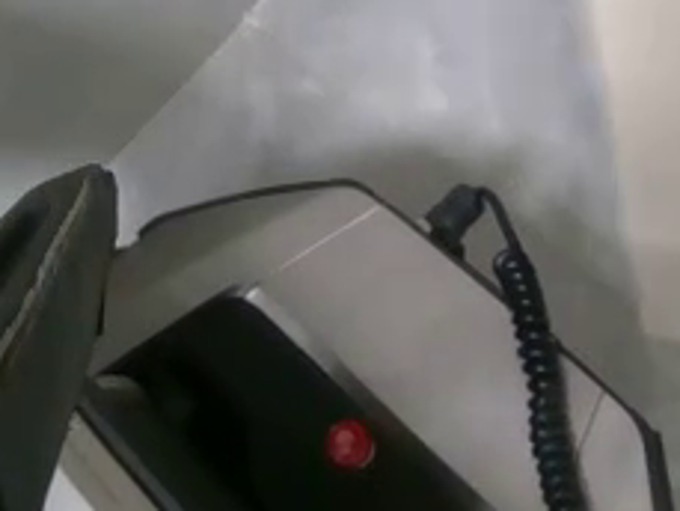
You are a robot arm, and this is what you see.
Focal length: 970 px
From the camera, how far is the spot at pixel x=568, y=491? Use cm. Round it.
The camera is 62 centimetres from the spot at pixel x=568, y=491.
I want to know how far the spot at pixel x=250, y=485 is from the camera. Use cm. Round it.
Roughly 65 centimetres from the viewpoint.
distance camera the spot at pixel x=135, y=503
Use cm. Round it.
Its depth is about 44 centimetres.
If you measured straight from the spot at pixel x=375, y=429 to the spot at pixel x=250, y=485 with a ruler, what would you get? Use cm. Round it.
Close to 9 centimetres.
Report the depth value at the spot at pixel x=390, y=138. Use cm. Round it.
It's about 88 centimetres away.
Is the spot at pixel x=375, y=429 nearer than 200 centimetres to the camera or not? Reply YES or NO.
YES
